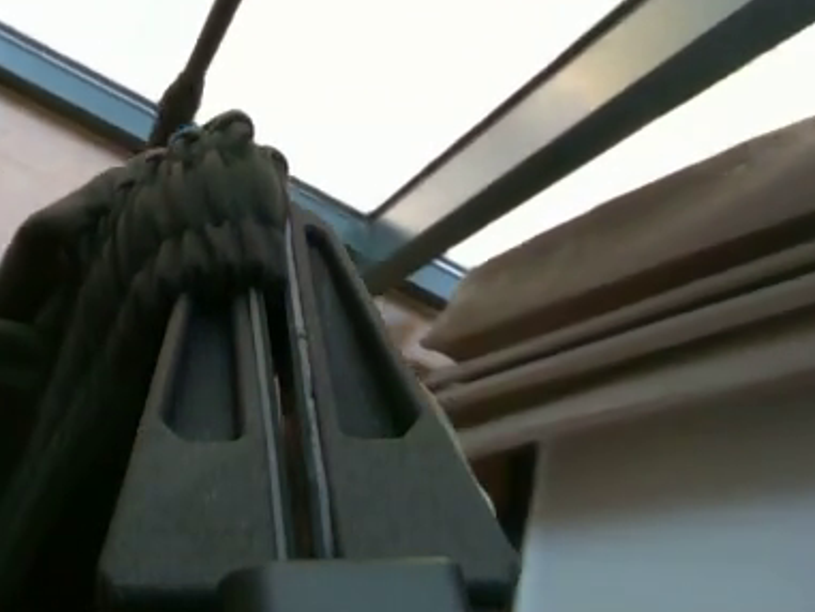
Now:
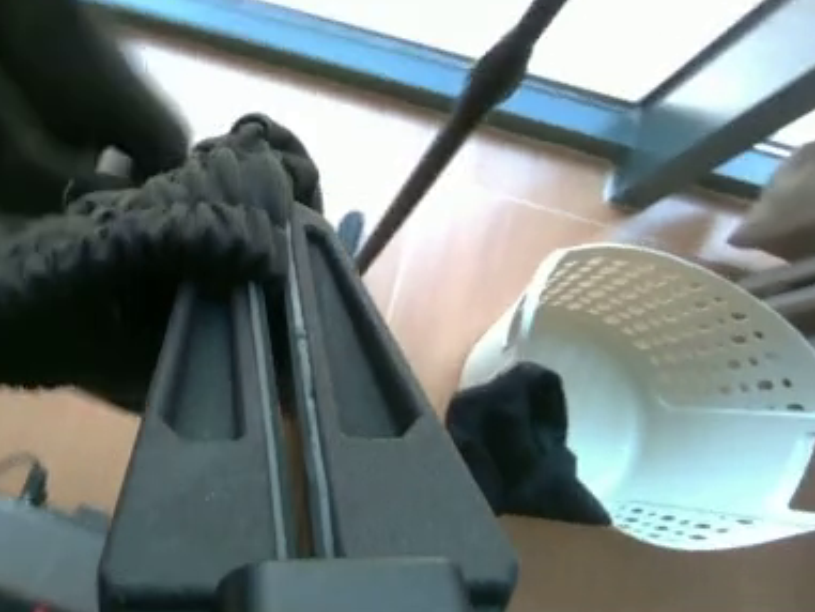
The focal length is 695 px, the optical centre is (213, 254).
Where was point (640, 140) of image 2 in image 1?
[364, 247]
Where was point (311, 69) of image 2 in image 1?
[93, 131]
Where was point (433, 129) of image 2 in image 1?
hidden
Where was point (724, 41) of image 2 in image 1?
[425, 173]
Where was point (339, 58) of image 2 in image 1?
[120, 126]
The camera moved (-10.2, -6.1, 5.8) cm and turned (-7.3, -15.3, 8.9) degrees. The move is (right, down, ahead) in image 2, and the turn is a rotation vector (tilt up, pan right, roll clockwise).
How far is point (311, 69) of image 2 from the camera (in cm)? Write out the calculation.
Same point in image 1: (93, 131)
Lens distortion: small
Corrected for the turn = (93, 131) rotated by (7.3, 15.3, -8.9) degrees = (254, 45)
Shift in x = 254 − 311 = -57 px
Pixels from centre = 254 − 213 = 41 px
Depth = (focal length × move right − pixels from centre × move ahead) ÷ shift = (695 × (-10.2) − 41 × 5.8) ÷ (-57) = (-7089 − 237.8) ÷ (-57) = -7326.8 ÷ (-57) = 128.5 cm
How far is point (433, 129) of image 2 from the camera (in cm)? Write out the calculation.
Same point in image 1: hidden, so can't triangulate
Estimated depth ≈ 126.8 cm
